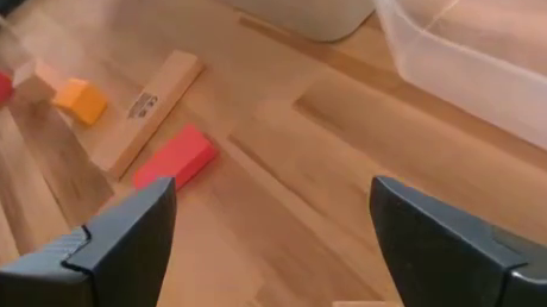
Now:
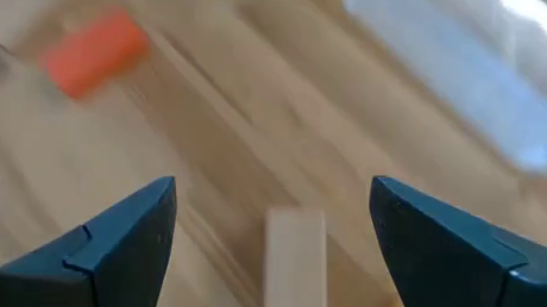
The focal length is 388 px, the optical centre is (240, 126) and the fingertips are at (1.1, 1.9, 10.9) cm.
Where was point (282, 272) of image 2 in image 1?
out of view
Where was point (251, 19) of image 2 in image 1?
[309, 110]
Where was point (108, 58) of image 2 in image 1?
[183, 169]
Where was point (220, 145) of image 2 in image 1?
[289, 237]
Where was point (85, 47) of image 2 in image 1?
[164, 162]
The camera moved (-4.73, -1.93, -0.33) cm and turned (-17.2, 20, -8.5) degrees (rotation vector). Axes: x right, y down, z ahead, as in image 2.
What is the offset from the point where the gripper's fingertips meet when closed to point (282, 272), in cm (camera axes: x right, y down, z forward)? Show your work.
Match in image 1: out of view, so can't triangulate
Estimated depth ≈ 21.7 cm
Right of the camera = (x - centre x) × depth / focal length = (282 - 240) × 21.7 / 388 = 2.3 cm
Down from the camera = (y - centre y) × depth / focal length = (272 - 126) × 21.7 / 388 = 8.2 cm
From the fingertips = (right, down, depth) - fingertips = (2.3, 8.2, 21.7) - (1.1, 1.9, 10.9) = (1.2, 6.3, 10.8) cm
Between the fingers? no
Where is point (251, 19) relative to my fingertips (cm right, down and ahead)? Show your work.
Match in image 1: (309, 110)
Lens distortion: small
With the camera's turn undone = (309, 110) rotated by (17.2, -20, 8.5) degrees = (183, -12)
Parallax in x = 183 - 251 = -68 px
Pixels from centre = 183 - 240 = -57 px
Depth = (focal length × move right - pixels from centre × move ahead) / parallax = (388 × (-4.73) - (-57) × (-0.33)) / (-68) = (-1835.24 - 18.81) / (-68) = -1854.05 / (-68) = 27.3 cm
Right of the camera = (x - centre x) × depth / focal length = (251 - 240) × 27.3 / 388 = 0.8 cm
Down from the camera = (y - centre y) × depth / focal length = (19 - 126) × 27.3 / 388 = -7.5 cm
From the fingertips = (right, down, depth) - fingertips = (0.8, -7.5, 27.3) - (1.1, 1.9, 10.9) = (-0.3, -9.4, 16.4) cm
Between the fingers? no
